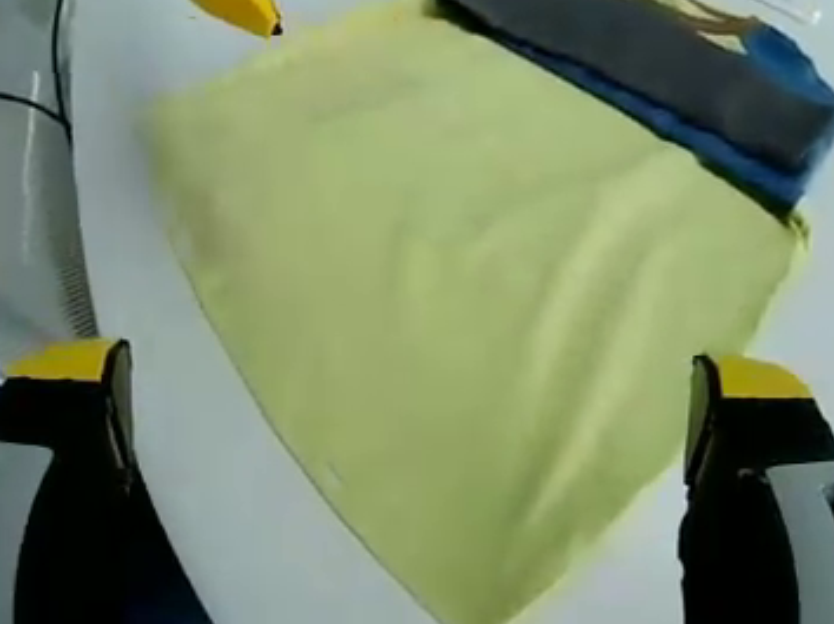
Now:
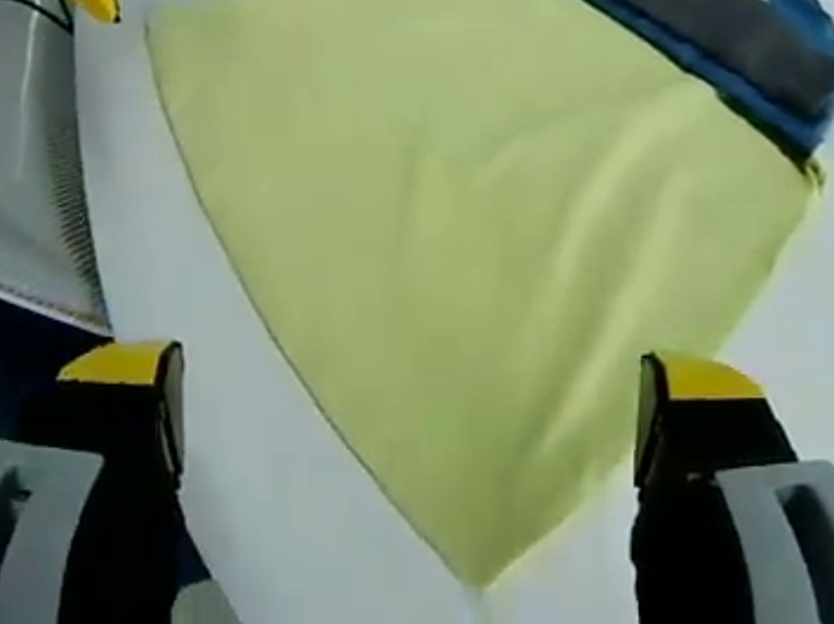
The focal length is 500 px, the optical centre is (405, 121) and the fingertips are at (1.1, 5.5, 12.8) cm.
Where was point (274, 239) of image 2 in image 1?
[268, 328]
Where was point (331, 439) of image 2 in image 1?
[327, 516]
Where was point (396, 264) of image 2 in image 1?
[386, 348]
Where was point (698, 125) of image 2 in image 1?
[678, 192]
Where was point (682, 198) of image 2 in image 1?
[663, 266]
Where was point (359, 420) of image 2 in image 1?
[353, 495]
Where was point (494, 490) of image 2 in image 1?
[486, 558]
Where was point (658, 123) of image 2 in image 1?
[638, 193]
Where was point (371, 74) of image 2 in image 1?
[356, 166]
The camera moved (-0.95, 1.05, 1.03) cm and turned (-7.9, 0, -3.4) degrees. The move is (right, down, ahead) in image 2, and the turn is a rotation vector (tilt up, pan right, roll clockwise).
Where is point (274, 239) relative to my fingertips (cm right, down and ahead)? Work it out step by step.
Match in image 1: (268, 328)
Lens distortion: too large to triangulate
Depth ≈ 19.8 cm
Right of the camera ≈ -5.4 cm
Down from the camera ≈ 4.9 cm
From the fingertips = (right, down, depth) - fingertips = (-5.4, 4.9, 19.8) - (1.1, 5.5, 12.8) = (-6.5, -0.6, 7.0) cm
Is that point where the fingertips would close? no
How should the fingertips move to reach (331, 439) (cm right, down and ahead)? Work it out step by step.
Match in image 1: (327, 516)
Lens distortion: too large to triangulate
Depth ≈ 14.3 cm
Right of the camera ≈ -2.5 cm
Down from the camera ≈ 10.8 cm
From the fingertips = (right, down, depth) - fingertips = (-2.5, 10.8, 14.3) - (1.1, 5.5, 12.8) = (-3.6, 5.3, 1.5) cm
Is that point where the fingertips would close? no
